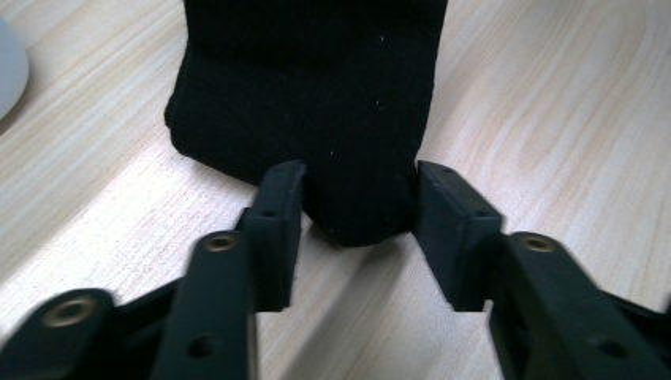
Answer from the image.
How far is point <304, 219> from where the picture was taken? 11.6cm, roughly.
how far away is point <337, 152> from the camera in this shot Roughly 10.0cm from the viewpoint.
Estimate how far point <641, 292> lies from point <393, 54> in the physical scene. Just about 11.4cm.
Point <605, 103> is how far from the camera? About 14.1cm.
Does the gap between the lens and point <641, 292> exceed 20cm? No.
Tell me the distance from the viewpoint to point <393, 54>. Depth: 10.8cm.
